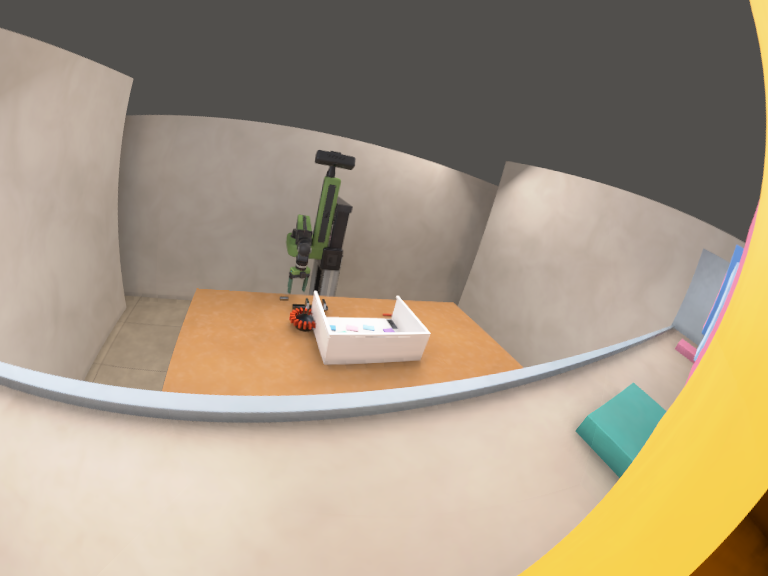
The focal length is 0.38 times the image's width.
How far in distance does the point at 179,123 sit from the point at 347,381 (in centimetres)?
252.3

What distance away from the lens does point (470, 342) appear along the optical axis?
1596mm

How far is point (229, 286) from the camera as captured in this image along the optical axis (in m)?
2.650

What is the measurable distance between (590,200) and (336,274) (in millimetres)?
2227

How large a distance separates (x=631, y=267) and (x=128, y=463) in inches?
102.23

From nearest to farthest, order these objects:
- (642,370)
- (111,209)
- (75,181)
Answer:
(642,370) < (75,181) < (111,209)

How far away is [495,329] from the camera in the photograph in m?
2.979

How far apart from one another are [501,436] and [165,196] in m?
2.916

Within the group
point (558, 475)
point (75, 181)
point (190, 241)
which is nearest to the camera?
point (558, 475)

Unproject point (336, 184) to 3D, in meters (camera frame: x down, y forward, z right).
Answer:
(-0.679, 1.803, -0.312)

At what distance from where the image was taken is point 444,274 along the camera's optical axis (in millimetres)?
3595

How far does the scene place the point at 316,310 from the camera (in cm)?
128.9

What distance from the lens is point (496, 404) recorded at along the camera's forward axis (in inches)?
12.13

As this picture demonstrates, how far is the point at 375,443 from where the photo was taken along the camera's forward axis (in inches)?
8.92

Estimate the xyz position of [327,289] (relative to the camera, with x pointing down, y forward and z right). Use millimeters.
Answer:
(11, 2126, -420)

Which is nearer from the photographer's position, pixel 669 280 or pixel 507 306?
pixel 669 280

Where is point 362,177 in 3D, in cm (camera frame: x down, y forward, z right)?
(-107.3, 267.2, -20.9)

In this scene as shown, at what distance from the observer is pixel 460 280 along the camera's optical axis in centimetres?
374.5

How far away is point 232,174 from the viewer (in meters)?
2.202

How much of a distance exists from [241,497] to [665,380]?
0.868 meters

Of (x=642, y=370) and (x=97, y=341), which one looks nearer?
(x=642, y=370)

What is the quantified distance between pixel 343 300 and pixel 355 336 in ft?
1.951

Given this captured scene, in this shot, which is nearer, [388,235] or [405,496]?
[405,496]
